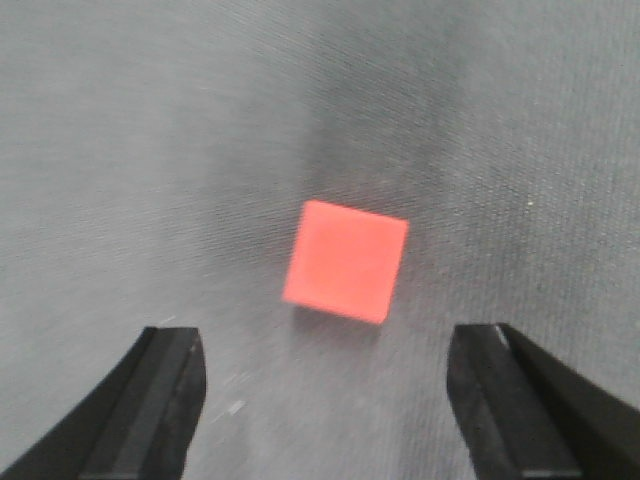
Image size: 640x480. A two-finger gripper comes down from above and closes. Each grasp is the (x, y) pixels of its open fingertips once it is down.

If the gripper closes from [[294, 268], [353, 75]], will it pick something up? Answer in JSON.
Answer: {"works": false, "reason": "finger_hits_object"}

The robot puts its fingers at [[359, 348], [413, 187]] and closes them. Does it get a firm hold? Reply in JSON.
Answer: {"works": true}

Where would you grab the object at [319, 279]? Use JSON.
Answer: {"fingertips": [[274, 239], [420, 273]]}

